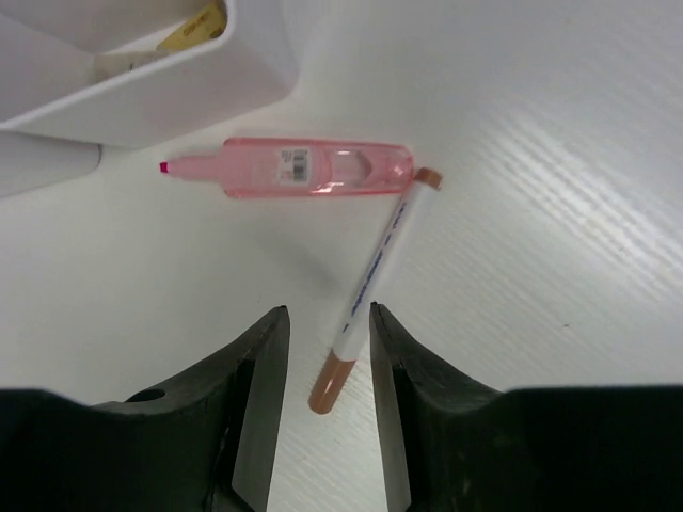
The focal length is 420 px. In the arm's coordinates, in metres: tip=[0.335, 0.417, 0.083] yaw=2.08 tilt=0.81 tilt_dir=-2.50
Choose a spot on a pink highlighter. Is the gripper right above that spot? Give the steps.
Pink highlighter: pixel (252, 168)
Where the gripper would land: (347, 292)
Offset right in the image ≈ -0.039 m
Offset up in the image ≈ 0.056 m
Image right, in the arm's axes = (cos(yaw), sin(yaw)) = (cos(2.08), sin(2.08)) = (-0.487, 0.873)
Image up, in the arm's axes = (-sin(yaw), cos(yaw)) = (-0.873, -0.487)
Move = offset right × image right + offset up × image up = -0.039 × (-0.487, 0.873) + 0.056 × (-0.873, -0.487) = (-0.030, -0.061) m
New position = tip + move = (0.335, 0.417) + (-0.030, -0.061) = (0.305, 0.356) m
Length of the move = √((-0.030)² + (-0.061)²) = 0.068 m
Lined up (within 0.02 m)? 0.068 ≥ 0.02, so no
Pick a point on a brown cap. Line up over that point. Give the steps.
Brown cap: pixel (335, 372)
Where the gripper would land: (347, 292)
Offset right in the image ≈ -0.006 m
Offset up in the image ≈ -0.039 m
Image right, in the arm's axes = (cos(yaw), sin(yaw)) = (cos(2.08), sin(2.08)) = (-0.487, 0.873)
Image up, in the arm's axes = (-sin(yaw), cos(yaw)) = (-0.873, -0.487)
Move = offset right × image right + offset up × image up = -0.006 × (-0.487, 0.873) + (-0.039) × (-0.873, -0.487) = (0.037, 0.014) m
New position = tip + move = (0.335, 0.417) + (0.037, 0.014) = (0.372, 0.431) m
Length of the move = √(0.037² + 0.014²) = 0.040 m
Lined up to begin with (within 0.02 m)? 0.040 ≥ 0.02, so no
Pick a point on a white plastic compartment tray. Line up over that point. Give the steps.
White plastic compartment tray: pixel (240, 72)
Where the gripper would land: (347, 292)
Offset right in the image ≈ -0.030 m
Offset up in the image ≈ 0.084 m
Image right, in the arm's axes = (cos(yaw), sin(yaw)) = (cos(2.08), sin(2.08)) = (-0.487, 0.873)
Image up, in the arm's axes = (-sin(yaw), cos(yaw)) = (-0.873, -0.487)
Move = offset right × image right + offset up × image up = -0.030 × (-0.487, 0.873) + 0.084 × (-0.873, -0.487) = (-0.059, -0.067) m
New position = tip + move = (0.335, 0.417) + (-0.059, -0.067) = (0.276, 0.350) m
Length of the move = √((-0.059)² + (-0.067)²) = 0.089 m
Lined up to begin with (within 0.02 m)? 0.089 ≥ 0.02, so no
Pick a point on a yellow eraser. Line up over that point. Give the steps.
Yellow eraser: pixel (207, 26)
Where the gripper would land: (347, 292)
Offset right in the image ≈ -0.053 m
Offset up in the image ≈ 0.113 m
Image right, in the arm's axes = (cos(yaw), sin(yaw)) = (cos(2.08), sin(2.08)) = (-0.487, 0.873)
Image up, in the arm's axes = (-sin(yaw), cos(yaw)) = (-0.873, -0.487)
Move = offset right × image right + offset up × image up = -0.053 × (-0.487, 0.873) + 0.113 × (-0.873, -0.487) = (-0.073, -0.101) m
New position = tip + move = (0.335, 0.417) + (-0.073, -0.101) = (0.262, 0.316) m
Length of the move = √((-0.073)² + (-0.101)²) = 0.125 m
Lined up to begin with (within 0.02 m)? 0.125 ≥ 0.02, so no
